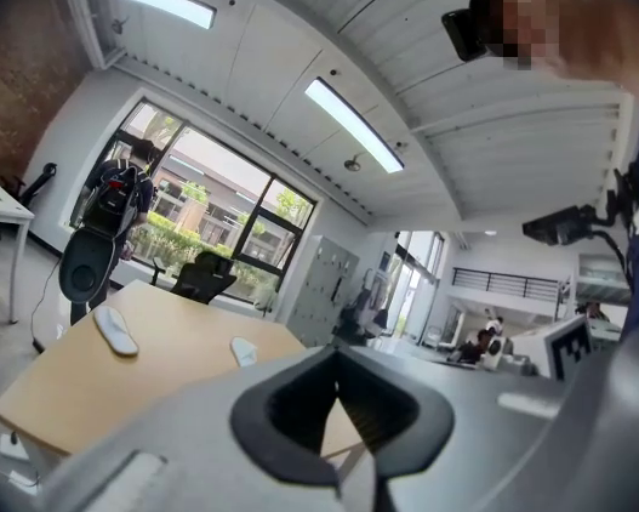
camera range gap pixel (411, 276) over pixel (329, 260):
6.4 feet
pixel (370, 203) vs pixel (313, 267) closest:
Pixel (313, 267)
camera-to-pixel (194, 209) distance:
7.8 feet
estimated depth of pixel (323, 303):
9.1 feet
pixel (187, 142) camera distance:
7.0 feet
pixel (187, 142)–pixel (370, 203) distance:
10.5 feet
